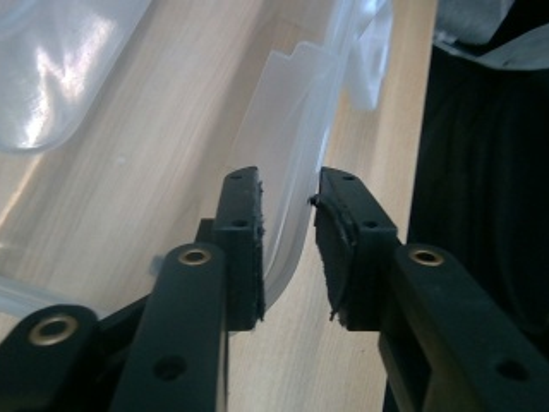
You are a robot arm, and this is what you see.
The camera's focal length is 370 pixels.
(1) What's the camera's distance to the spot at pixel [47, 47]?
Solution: 20 cm
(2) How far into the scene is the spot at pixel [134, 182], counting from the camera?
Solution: 19 cm
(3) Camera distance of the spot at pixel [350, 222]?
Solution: 9 cm
